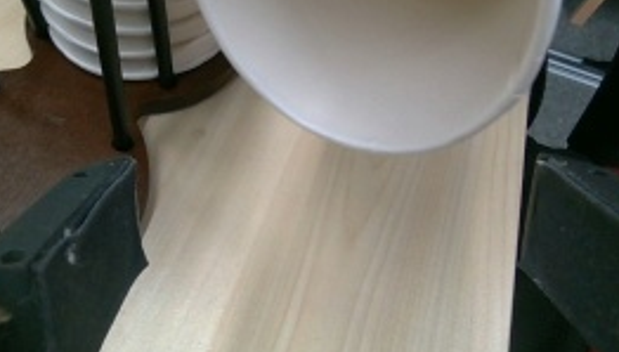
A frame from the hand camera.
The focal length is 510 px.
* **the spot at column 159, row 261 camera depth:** 19.8 cm
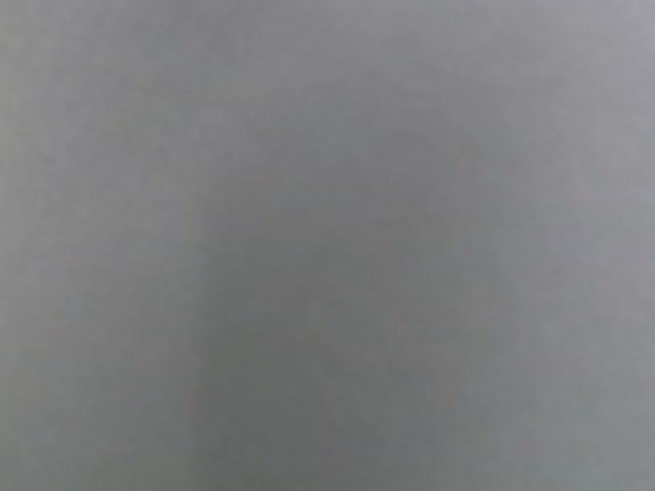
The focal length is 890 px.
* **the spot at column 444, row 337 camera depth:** 5.3 cm
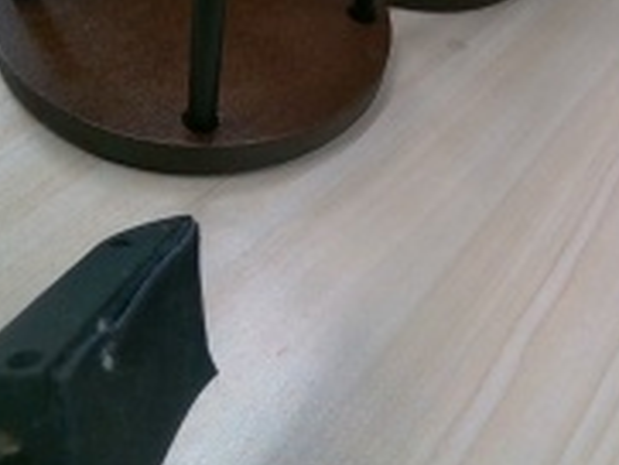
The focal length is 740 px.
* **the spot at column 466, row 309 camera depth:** 17.7 cm
